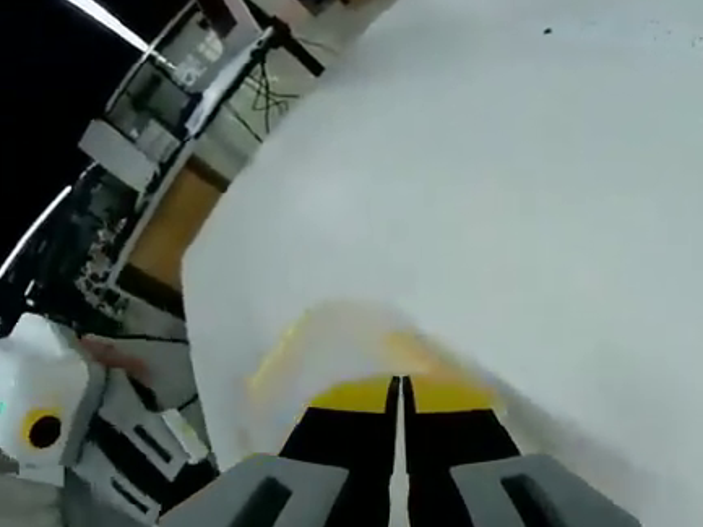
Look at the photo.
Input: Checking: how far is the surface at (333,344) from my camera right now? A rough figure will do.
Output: 28 centimetres.
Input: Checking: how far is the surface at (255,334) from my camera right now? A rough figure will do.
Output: 36 centimetres.
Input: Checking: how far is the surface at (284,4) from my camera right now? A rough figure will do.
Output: 389 centimetres.
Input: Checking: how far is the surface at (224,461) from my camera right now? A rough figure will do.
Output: 30 centimetres.
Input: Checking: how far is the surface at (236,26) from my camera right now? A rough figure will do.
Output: 62 centimetres.
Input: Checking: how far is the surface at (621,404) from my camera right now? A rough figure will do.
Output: 12 centimetres.
